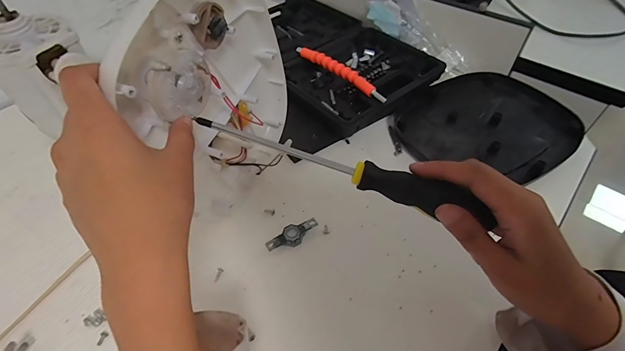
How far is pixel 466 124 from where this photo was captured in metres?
0.447

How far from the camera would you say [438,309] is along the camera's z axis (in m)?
0.302

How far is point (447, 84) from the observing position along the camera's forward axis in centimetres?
49.1

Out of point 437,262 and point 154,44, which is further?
point 437,262

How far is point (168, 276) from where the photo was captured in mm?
159

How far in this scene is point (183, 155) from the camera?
196 mm

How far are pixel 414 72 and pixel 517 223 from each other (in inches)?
13.47

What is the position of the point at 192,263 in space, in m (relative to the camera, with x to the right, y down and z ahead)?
(-0.118, 0.087, 0.329)

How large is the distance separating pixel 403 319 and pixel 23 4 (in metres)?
0.629

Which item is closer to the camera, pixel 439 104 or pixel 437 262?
pixel 437 262

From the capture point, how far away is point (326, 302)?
311mm

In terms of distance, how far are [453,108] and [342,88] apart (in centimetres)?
15.6

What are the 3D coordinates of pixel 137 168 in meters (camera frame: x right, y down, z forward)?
(-0.089, -0.004, 0.169)

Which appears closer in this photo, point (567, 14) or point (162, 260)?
point (162, 260)

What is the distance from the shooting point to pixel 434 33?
515mm

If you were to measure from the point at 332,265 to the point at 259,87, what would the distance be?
0.220 m

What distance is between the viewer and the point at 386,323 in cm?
30.2

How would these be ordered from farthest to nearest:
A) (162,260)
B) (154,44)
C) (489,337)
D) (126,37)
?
(489,337) → (154,44) → (126,37) → (162,260)

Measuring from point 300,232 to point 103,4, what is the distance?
0.498 meters

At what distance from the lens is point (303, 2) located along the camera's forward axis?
0.650 metres

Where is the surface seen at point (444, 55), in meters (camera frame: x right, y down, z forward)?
(0.207, -0.189, 0.523)

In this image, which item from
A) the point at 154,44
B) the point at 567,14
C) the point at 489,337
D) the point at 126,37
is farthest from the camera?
the point at 567,14

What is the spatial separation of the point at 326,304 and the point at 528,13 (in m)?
0.619
